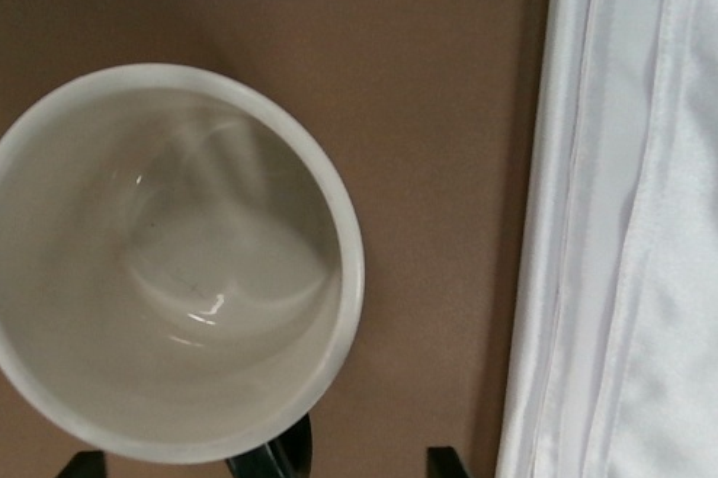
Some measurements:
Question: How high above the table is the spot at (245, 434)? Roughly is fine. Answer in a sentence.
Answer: Measured up from the table, the spot at (245, 434) is at 8 cm.

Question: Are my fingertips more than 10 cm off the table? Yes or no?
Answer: no

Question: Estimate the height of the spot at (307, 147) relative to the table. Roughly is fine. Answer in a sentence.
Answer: Measured up from the table, the spot at (307, 147) is at 6 cm.

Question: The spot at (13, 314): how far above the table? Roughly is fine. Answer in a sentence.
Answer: Measured up from the table, the spot at (13, 314) is at 8 cm.

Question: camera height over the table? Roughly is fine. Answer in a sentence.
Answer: The camera is 21 cm above the table.

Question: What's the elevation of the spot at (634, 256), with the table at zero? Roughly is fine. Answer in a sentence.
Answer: The spot at (634, 256) is 0 cm above the table.

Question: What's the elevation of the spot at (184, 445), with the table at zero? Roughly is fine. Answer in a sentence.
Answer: Relative to the table, the height of the spot at (184, 445) is 8 cm.

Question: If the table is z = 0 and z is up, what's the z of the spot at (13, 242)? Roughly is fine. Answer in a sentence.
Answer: The spot at (13, 242) is 7 cm above the table.

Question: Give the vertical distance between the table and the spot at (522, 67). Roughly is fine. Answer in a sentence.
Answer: Measured up from the table, the spot at (522, 67) is at 0 cm.

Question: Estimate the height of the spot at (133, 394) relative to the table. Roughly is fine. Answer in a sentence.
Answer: The spot at (133, 394) is 6 cm above the table.

